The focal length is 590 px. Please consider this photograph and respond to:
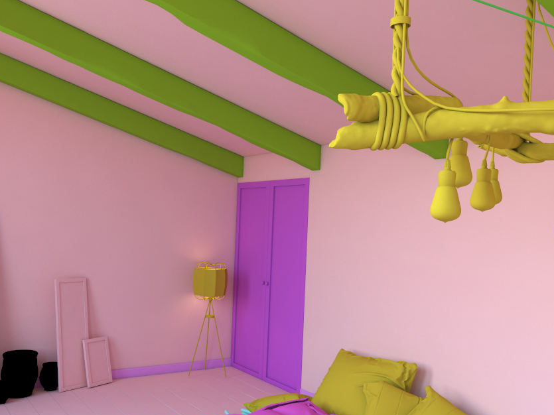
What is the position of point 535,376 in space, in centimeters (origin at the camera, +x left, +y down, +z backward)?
(-194, 127, -439)

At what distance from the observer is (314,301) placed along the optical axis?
263 inches

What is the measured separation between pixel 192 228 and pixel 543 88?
4.93 meters

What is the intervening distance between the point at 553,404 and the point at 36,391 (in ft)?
17.5

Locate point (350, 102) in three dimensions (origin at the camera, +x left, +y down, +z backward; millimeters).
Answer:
(-243, -347, -1963)

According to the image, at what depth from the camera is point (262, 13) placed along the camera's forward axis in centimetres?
411

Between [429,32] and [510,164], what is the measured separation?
146 cm

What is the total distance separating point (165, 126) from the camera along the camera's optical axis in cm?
754

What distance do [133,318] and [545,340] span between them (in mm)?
4918

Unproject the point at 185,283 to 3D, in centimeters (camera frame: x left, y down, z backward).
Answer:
(122, 102, -782)

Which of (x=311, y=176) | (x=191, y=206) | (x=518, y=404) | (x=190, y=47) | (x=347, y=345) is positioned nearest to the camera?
(x=518, y=404)

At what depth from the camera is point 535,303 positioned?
4.43 m

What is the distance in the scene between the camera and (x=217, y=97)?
6.00 metres

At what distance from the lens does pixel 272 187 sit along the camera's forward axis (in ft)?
24.7

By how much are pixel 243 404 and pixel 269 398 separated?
10.8 inches

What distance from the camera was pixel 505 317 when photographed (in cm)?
463

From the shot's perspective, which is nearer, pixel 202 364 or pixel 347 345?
pixel 347 345

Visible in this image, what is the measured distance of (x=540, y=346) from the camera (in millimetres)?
4370

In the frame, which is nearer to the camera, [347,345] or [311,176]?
[347,345]

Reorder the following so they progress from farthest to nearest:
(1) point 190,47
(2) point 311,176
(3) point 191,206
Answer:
(3) point 191,206
(2) point 311,176
(1) point 190,47

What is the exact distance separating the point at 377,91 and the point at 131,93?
3.15m

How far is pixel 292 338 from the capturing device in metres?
7.03

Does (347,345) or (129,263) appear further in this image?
(129,263)
